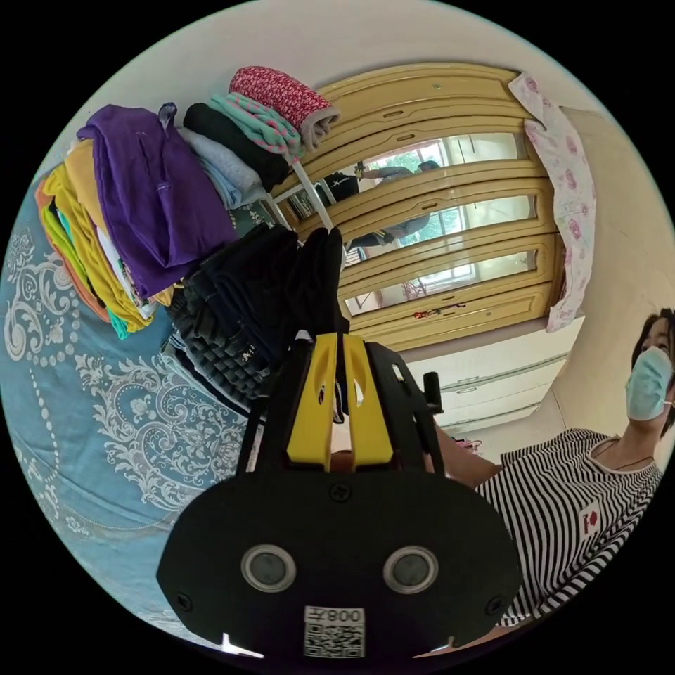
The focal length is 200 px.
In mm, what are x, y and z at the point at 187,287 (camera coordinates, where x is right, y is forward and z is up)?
(-222, 226, 82)

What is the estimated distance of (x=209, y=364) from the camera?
0.898ft

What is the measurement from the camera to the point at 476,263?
3.474ft

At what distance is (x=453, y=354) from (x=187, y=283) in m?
1.712

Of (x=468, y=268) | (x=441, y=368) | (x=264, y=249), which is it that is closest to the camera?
(x=264, y=249)

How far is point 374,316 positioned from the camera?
1.413 metres

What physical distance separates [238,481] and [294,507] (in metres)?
0.020

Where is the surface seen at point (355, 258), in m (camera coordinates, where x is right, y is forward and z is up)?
(0.086, 1.171, 0.540)

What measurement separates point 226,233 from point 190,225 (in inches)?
4.13

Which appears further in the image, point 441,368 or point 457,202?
point 441,368

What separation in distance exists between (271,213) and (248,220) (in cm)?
19.6

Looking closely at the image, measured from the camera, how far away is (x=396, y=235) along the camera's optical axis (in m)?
1.019

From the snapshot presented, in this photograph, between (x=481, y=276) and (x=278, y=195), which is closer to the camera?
(x=278, y=195)

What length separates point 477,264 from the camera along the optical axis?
1.065 m

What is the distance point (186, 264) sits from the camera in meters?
0.221

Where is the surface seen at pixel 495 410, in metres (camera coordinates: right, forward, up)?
(2.145, 2.165, -0.917)

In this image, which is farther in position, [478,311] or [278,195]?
[478,311]

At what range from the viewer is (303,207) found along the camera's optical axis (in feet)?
2.716

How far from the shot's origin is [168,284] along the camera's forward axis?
0.196 m

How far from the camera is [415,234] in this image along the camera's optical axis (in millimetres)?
1002

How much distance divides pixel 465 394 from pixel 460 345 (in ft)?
2.556

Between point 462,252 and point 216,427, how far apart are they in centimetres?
141.8

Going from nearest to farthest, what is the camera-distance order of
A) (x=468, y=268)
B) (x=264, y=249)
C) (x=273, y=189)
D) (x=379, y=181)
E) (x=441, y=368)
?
(x=264, y=249) → (x=273, y=189) → (x=379, y=181) → (x=468, y=268) → (x=441, y=368)
